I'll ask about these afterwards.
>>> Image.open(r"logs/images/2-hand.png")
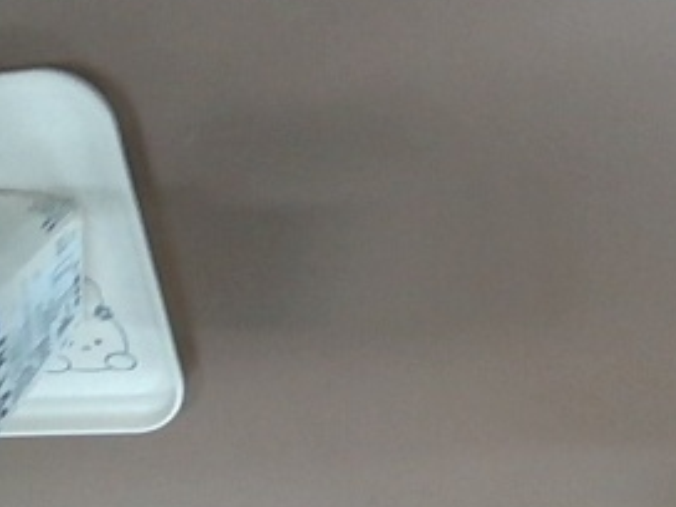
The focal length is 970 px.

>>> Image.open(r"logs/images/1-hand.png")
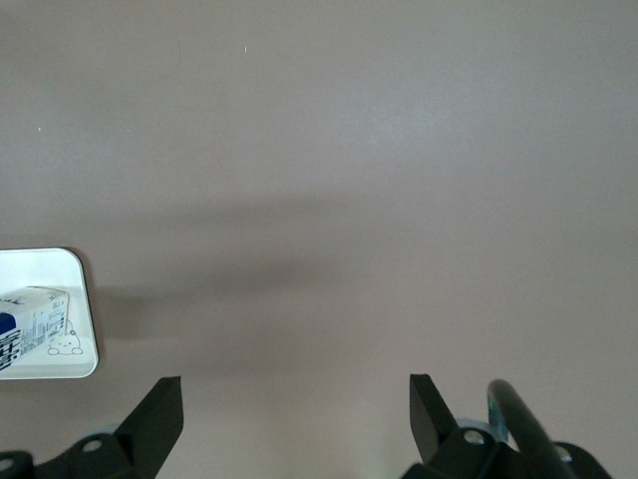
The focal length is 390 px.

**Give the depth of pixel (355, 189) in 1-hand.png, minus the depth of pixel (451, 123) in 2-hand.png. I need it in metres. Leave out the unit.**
0.103

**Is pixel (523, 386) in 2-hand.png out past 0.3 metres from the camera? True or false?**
true

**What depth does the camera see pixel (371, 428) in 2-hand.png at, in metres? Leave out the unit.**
0.550

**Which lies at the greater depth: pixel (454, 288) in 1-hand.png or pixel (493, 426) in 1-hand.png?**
pixel (454, 288) in 1-hand.png

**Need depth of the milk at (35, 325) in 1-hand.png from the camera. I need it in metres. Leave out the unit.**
0.542

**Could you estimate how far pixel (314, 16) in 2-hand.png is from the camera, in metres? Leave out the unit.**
0.437

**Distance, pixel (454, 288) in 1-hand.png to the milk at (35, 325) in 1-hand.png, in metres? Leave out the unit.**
0.609

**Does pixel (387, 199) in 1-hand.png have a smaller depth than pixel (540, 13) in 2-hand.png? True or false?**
false

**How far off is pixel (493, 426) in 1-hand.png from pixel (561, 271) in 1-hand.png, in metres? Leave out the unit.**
0.506

